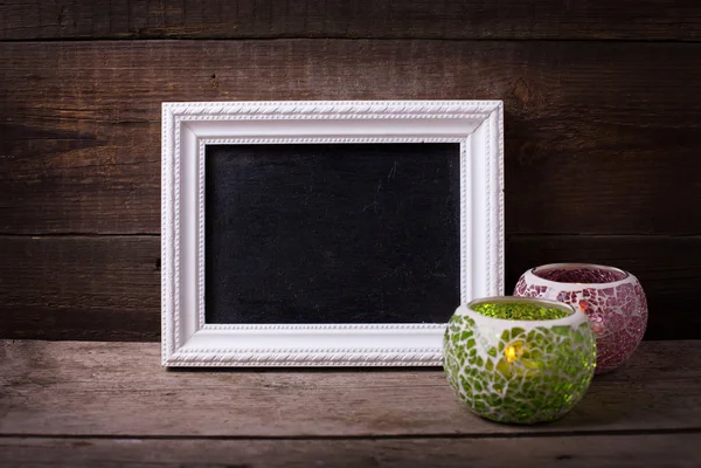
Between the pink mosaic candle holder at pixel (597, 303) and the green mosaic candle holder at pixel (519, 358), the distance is 0.10 m.
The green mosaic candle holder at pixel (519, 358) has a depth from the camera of 0.62 m.
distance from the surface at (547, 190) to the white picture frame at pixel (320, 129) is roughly 0.19 m
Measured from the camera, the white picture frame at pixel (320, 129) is 0.75 m away.
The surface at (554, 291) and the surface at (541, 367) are 0.10 m apart.
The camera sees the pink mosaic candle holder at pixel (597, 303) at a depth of 0.69 m.
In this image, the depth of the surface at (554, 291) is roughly 0.70 m.
